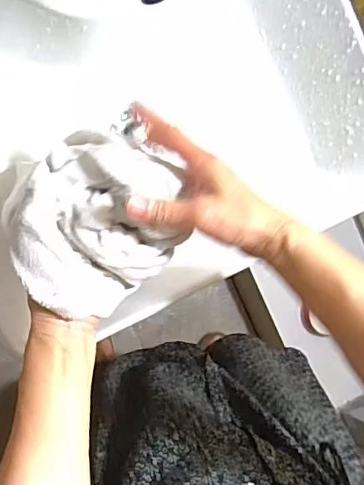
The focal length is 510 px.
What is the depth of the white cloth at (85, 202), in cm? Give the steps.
Endpoints: (172, 154), (29, 298)
True span ≈ 18.2 cm
Apparent span = √((172 − 29)² + (298 − 154)²) = 203 px
Distance = focal length × true span ÷ apparent span = 510 × 18.2 ÷ 203 = 45.7 cm
